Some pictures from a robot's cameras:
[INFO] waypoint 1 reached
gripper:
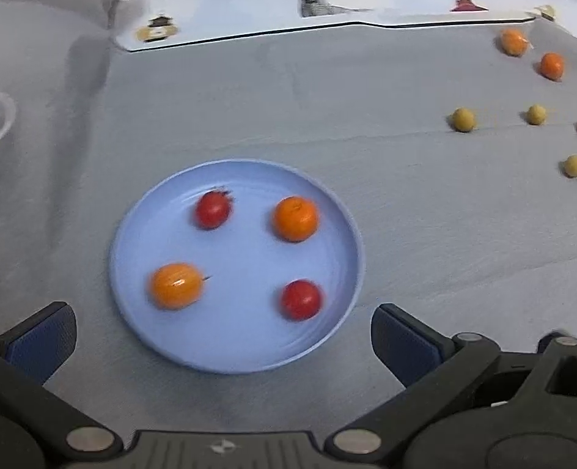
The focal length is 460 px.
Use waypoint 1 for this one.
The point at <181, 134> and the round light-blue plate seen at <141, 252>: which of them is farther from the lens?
The point at <181, 134>
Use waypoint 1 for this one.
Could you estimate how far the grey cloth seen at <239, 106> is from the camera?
498 millimetres
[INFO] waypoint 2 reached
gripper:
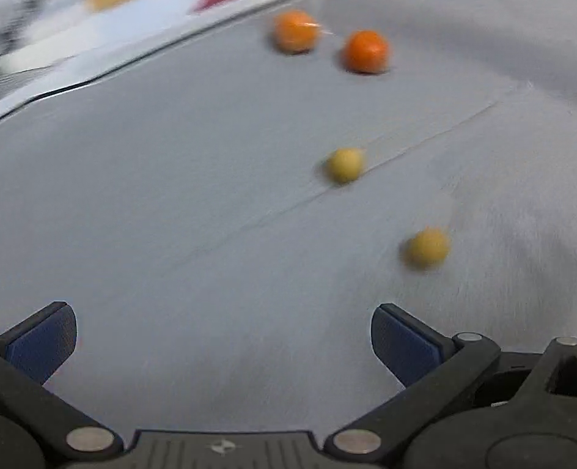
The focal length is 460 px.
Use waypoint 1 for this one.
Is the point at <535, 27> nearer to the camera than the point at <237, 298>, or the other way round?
The point at <237, 298>
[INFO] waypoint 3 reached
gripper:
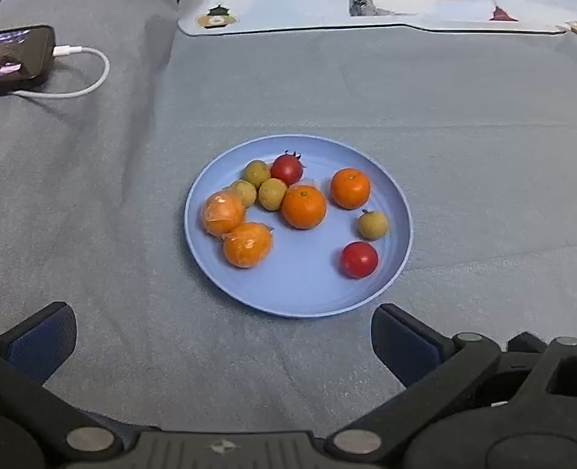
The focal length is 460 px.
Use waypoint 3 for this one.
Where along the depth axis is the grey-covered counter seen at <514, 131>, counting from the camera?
516 millimetres
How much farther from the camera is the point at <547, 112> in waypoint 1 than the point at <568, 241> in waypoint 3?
93 millimetres
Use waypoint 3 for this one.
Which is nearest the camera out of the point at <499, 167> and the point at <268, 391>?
The point at <268, 391>
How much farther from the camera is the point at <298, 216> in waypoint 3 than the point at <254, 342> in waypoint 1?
57 millimetres
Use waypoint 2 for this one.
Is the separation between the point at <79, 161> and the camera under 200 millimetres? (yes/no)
No
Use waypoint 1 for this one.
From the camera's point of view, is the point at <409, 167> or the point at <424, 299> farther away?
The point at <409, 167>
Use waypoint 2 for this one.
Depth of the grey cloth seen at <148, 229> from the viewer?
303 millimetres
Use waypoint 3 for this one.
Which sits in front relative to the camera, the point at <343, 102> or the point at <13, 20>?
The point at <13, 20>
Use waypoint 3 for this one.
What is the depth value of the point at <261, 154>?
448 millimetres
